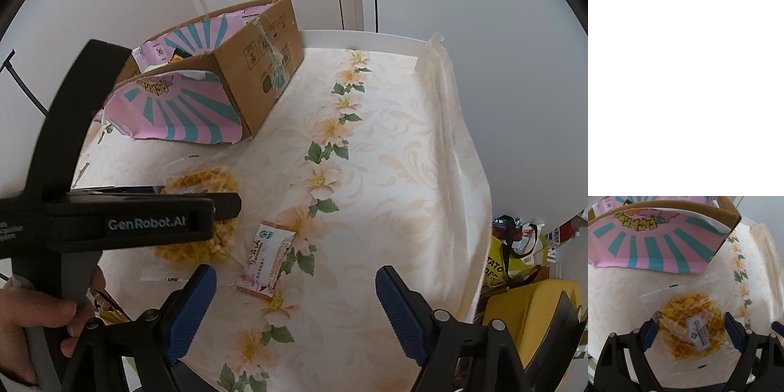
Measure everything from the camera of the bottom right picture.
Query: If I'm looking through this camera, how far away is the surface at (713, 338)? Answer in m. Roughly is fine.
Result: 0.10 meters
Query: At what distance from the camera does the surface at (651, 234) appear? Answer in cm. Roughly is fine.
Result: 7 centimeters
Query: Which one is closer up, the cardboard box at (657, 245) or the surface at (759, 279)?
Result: The cardboard box at (657, 245)
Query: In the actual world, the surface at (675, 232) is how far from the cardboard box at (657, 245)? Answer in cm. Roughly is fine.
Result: 3 centimeters
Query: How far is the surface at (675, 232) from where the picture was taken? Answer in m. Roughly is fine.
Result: 0.07 meters
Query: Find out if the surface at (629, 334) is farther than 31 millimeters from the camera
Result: Yes
